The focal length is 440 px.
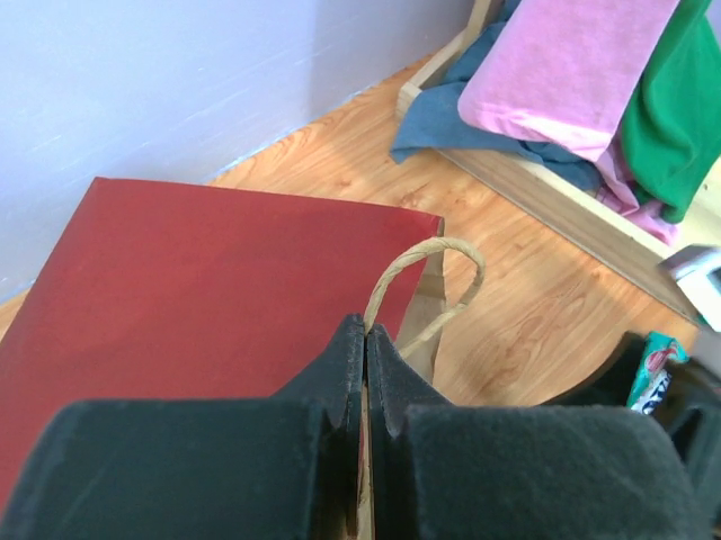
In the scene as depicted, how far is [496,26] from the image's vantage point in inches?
17.97

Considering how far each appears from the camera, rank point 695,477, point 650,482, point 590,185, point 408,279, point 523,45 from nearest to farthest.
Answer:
point 650,482 → point 695,477 → point 408,279 → point 523,45 → point 590,185

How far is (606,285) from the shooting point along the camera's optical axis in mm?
446

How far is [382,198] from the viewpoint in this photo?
470 millimetres

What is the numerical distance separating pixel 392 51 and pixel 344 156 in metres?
0.143

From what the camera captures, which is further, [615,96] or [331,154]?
[331,154]

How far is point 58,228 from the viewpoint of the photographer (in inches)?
14.92

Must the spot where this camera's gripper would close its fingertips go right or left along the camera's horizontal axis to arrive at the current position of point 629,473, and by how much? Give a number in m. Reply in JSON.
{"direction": "right", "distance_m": 0.020}

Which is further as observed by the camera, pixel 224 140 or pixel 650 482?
pixel 224 140

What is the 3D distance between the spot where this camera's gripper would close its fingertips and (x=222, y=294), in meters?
0.151

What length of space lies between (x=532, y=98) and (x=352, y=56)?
0.244m

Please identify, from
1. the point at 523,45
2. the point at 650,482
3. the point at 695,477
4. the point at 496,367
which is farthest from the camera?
the point at 496,367

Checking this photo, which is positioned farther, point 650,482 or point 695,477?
point 695,477

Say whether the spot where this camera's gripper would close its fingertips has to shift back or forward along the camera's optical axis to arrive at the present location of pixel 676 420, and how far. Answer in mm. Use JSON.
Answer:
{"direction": "forward", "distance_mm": 25}

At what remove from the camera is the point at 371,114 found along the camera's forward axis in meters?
0.516

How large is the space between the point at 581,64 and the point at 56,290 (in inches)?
14.49

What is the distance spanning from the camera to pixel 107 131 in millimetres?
342

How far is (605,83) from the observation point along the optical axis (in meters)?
0.275

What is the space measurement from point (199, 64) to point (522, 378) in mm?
387

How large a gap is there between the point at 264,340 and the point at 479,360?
8.97 inches

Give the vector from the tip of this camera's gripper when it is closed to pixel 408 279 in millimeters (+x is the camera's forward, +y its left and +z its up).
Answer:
(90, -23, 15)

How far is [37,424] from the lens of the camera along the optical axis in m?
0.245

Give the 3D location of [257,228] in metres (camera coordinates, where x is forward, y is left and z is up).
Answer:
(0.291, 0.073, 0.030)

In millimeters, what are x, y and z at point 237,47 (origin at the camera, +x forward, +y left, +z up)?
(365, 109, 189)

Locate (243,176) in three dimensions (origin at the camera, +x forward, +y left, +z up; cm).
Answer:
(46.9, 13.2, 10.5)

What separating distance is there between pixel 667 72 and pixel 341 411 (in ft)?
1.378

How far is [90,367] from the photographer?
0.851 ft
